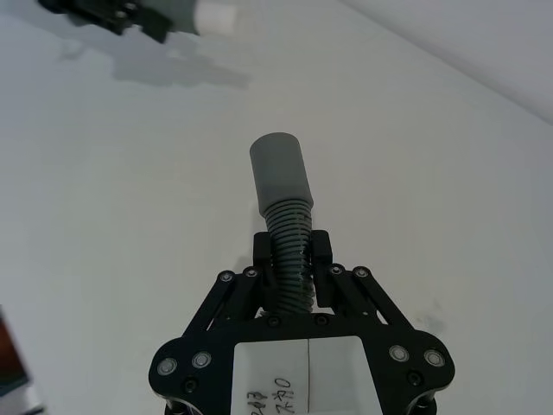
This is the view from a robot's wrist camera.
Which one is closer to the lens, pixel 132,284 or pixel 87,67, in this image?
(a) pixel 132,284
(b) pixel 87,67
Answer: (a)
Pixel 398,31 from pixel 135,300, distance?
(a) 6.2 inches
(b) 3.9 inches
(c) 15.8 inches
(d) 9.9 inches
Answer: (c)
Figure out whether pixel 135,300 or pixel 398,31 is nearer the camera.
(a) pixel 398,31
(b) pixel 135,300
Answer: (b)
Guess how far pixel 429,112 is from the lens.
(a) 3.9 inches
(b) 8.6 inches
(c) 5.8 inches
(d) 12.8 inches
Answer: (d)
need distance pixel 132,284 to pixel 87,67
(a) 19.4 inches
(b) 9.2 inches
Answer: (b)
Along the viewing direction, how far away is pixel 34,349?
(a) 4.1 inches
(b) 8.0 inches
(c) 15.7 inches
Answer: (b)
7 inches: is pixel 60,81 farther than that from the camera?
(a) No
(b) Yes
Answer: (b)
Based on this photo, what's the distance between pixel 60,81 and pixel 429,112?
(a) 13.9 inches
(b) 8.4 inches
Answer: (a)
